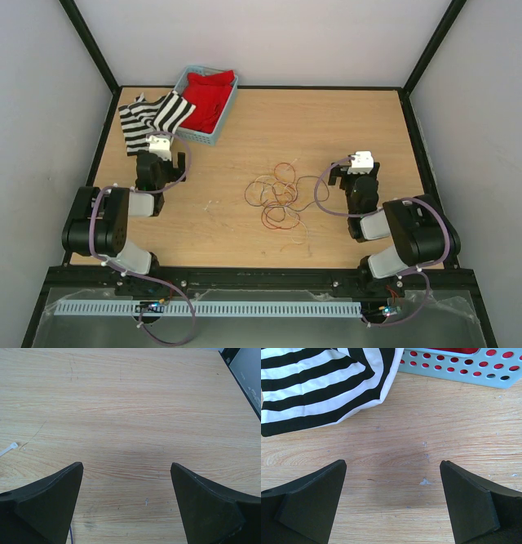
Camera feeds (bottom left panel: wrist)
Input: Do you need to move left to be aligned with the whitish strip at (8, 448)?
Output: yes
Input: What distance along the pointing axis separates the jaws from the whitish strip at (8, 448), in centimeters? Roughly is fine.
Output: In the gripper's forward direction, the gap from the tips to the whitish strip at (8, 448) measures 6 cm.
